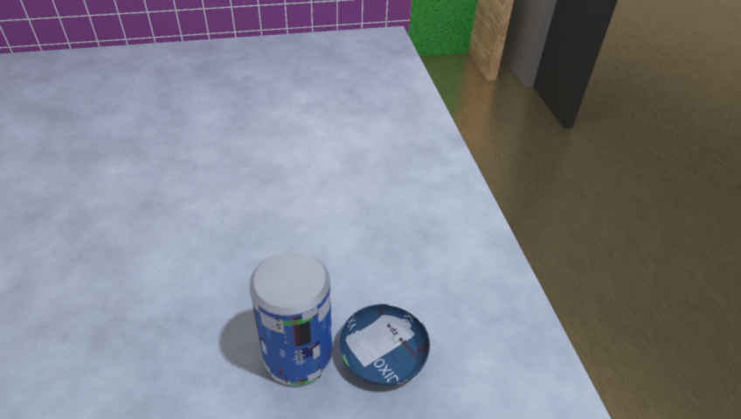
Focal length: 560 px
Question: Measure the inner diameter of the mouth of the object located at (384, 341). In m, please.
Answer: About 0.084 m.

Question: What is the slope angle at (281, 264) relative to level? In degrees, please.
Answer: About 0 deg.

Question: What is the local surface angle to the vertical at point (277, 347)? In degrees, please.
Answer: About 0 deg.

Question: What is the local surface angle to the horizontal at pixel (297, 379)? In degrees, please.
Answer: About 90 deg.

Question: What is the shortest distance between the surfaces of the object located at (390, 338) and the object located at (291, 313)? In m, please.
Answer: About 0.007 m.

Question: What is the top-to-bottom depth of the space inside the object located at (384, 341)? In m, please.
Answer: About 0.017 m.

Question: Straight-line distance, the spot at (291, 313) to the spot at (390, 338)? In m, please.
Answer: About 0.151 m.

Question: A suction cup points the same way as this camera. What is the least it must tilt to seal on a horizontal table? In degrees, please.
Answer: About 45 deg.

